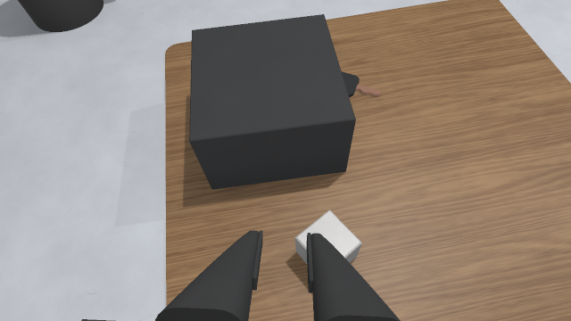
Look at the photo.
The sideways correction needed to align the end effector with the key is 6.3 cm to the right.
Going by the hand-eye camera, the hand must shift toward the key up.
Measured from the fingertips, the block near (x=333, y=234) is 8.4 cm away.
